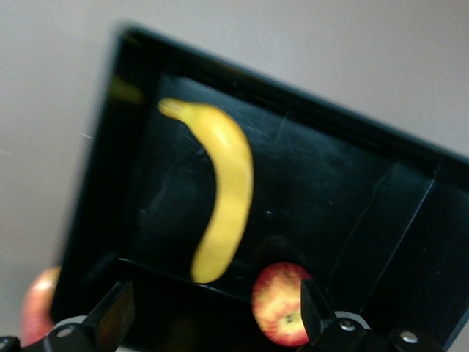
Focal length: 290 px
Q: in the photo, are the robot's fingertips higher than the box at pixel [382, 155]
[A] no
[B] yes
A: A
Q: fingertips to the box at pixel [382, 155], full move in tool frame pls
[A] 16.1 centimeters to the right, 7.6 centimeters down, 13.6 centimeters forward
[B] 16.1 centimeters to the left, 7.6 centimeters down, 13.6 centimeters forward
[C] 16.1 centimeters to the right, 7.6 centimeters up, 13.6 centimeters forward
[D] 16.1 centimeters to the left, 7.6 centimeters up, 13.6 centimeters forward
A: C
